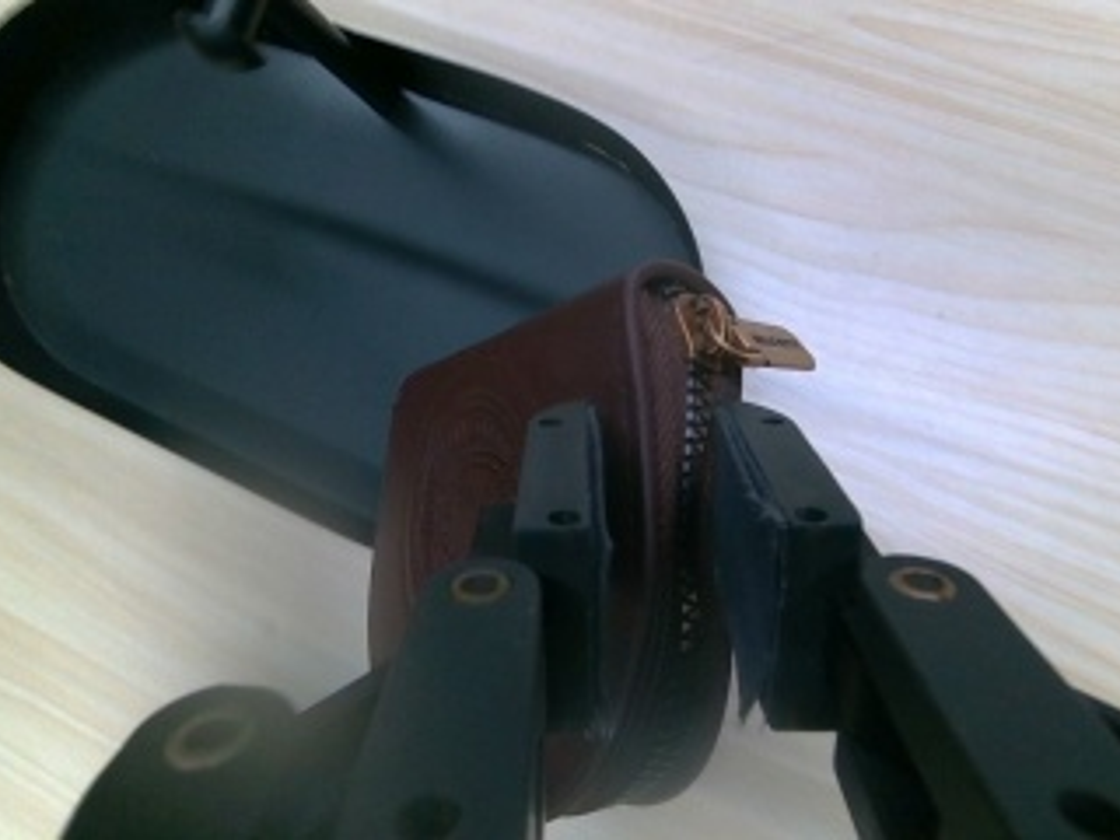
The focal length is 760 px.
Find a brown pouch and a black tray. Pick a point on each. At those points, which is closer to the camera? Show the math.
Brown pouch: pixel (628, 351), depth ~ 12.3 cm
Black tray: pixel (225, 243), depth ~ 28.4 cm
Compare the depths: 12.3 < 28.4
Answer: brown pouch
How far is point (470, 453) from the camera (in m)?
0.145
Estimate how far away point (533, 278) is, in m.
0.260
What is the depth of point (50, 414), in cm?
29.4
